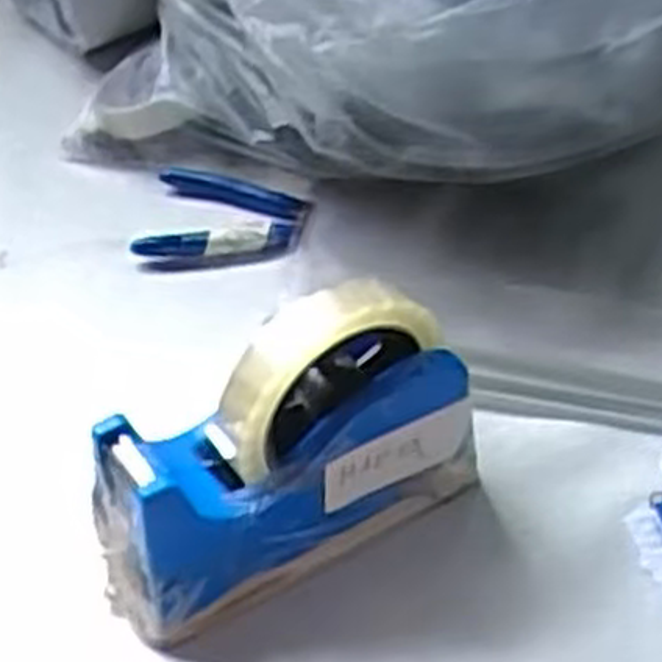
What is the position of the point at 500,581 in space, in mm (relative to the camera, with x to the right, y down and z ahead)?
(73, 107, 511)

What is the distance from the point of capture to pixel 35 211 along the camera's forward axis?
69.9cm

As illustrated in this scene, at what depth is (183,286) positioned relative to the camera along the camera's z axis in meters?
0.657

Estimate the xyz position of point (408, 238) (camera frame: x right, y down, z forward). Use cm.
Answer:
(4.4, -5.3, 67.9)

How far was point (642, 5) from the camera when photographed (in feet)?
1.792

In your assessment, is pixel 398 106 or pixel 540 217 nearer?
pixel 398 106

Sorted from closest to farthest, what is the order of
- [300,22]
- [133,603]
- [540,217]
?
[133,603] → [300,22] → [540,217]

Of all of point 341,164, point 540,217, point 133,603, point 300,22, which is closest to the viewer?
point 133,603

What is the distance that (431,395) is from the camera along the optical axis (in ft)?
1.613

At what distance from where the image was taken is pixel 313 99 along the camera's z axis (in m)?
0.621

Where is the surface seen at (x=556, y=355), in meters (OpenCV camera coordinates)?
(0.116, 0.012, 0.608)

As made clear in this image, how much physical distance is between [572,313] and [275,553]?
0.748ft

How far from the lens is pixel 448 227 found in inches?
27.65

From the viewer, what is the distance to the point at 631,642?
1.597ft

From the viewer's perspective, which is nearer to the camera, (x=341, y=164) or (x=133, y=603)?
(x=133, y=603)

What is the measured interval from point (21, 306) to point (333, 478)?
10.45 inches

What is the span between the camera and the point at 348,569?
51.2 cm

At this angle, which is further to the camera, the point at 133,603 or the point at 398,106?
the point at 398,106

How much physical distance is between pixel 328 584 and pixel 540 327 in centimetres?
19.5

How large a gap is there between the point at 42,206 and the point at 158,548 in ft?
1.026

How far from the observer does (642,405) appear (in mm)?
575

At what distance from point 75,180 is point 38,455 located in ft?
0.543

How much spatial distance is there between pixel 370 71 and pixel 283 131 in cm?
11.0
